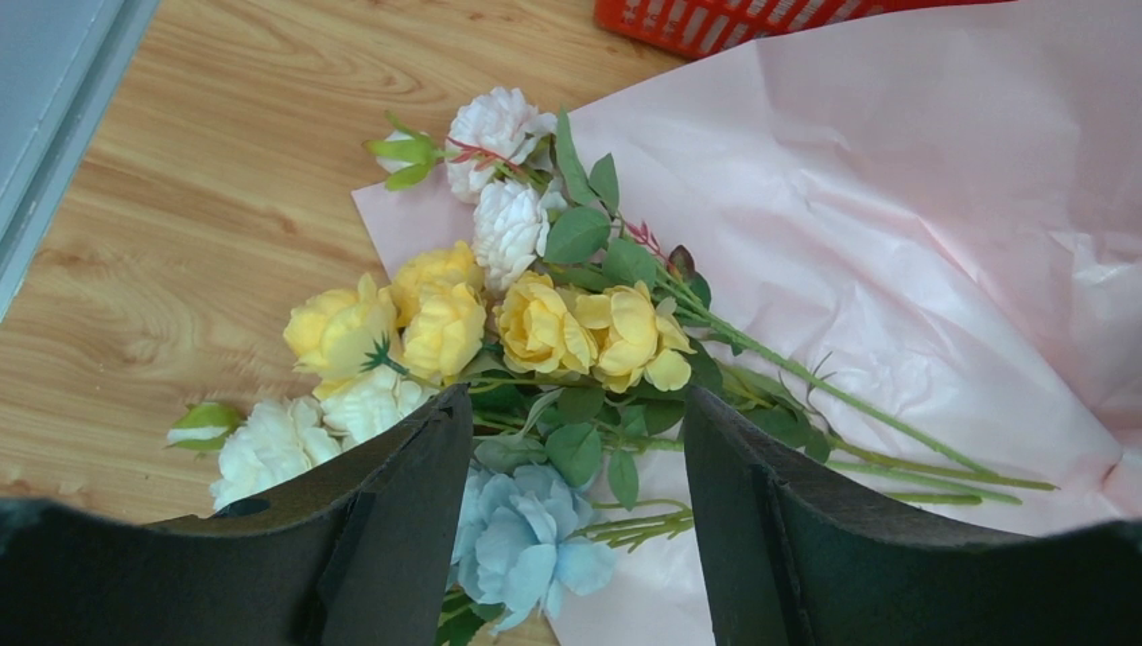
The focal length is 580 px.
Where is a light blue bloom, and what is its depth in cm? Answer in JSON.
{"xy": [521, 561], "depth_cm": 25.4}
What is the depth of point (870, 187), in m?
0.42
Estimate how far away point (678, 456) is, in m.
0.36
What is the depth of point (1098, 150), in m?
0.33
